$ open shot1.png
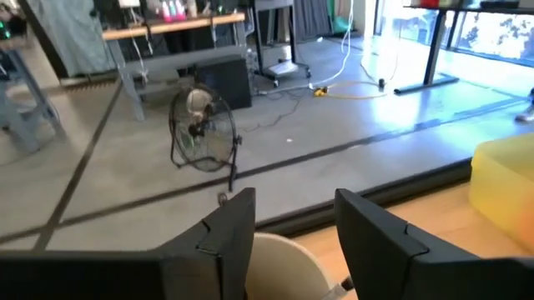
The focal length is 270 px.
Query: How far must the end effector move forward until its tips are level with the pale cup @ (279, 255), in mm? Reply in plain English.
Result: Looks like 25 mm.
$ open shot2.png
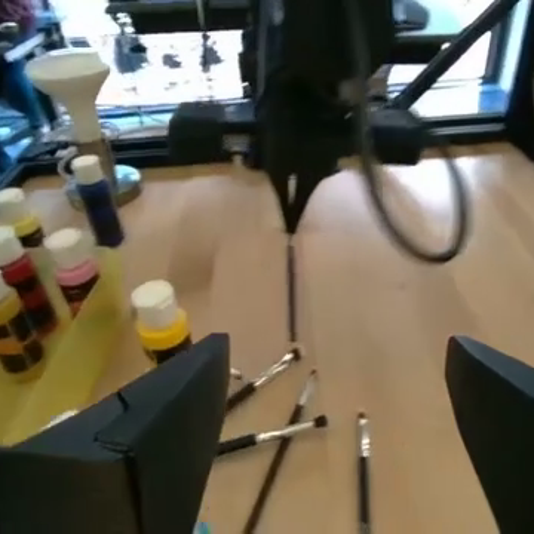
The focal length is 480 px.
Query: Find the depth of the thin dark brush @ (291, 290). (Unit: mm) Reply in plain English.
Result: 466 mm or so.
